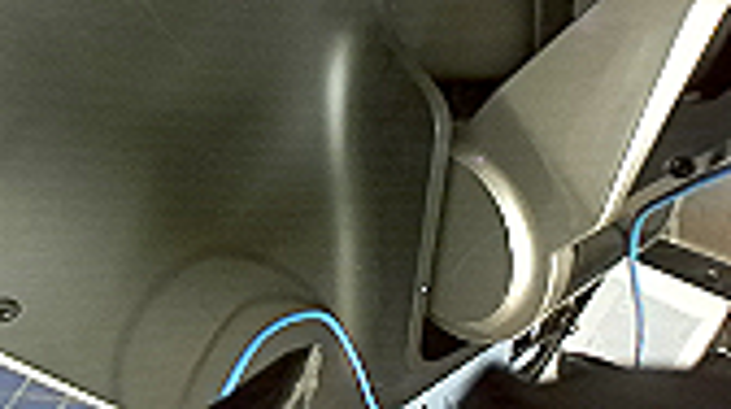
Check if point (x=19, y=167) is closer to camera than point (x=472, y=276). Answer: Yes.
